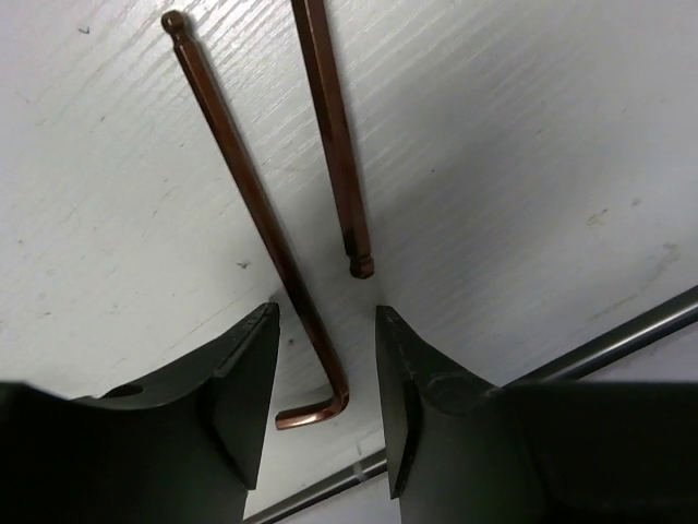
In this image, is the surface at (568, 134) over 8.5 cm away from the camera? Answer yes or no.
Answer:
Yes
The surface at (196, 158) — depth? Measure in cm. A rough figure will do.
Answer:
13
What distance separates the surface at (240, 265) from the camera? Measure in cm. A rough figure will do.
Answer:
14
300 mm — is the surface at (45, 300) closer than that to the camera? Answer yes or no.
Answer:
Yes
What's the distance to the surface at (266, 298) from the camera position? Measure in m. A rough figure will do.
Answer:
0.15
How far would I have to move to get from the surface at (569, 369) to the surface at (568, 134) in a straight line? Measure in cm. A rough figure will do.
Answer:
9
